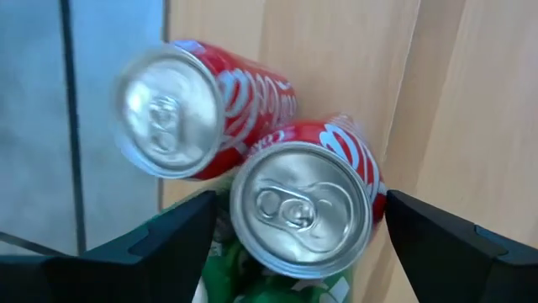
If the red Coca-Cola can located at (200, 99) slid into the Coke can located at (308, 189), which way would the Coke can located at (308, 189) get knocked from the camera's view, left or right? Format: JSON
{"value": "right"}
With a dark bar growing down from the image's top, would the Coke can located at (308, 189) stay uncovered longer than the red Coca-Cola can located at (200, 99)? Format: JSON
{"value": "yes"}
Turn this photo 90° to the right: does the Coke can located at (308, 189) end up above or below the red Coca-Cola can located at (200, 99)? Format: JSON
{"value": "below"}
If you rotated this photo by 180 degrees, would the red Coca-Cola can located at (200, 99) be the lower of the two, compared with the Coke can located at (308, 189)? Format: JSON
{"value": "yes"}
